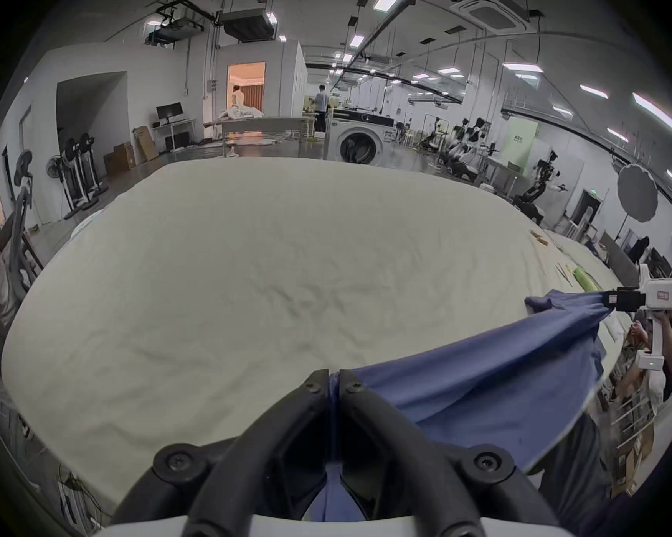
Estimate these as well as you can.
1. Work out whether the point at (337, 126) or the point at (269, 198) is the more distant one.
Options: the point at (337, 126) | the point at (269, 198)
the point at (337, 126)
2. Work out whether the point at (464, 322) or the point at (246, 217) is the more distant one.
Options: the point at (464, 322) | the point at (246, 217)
the point at (246, 217)
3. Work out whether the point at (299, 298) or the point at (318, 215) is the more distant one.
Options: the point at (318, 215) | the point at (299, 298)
the point at (318, 215)
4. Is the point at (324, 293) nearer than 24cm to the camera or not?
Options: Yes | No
No
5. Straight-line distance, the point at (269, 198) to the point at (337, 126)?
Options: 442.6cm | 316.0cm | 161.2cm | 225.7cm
161.2cm
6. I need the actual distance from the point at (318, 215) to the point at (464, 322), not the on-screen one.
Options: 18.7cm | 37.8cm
37.8cm
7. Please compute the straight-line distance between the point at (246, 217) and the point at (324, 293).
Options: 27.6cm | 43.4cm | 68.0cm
27.6cm
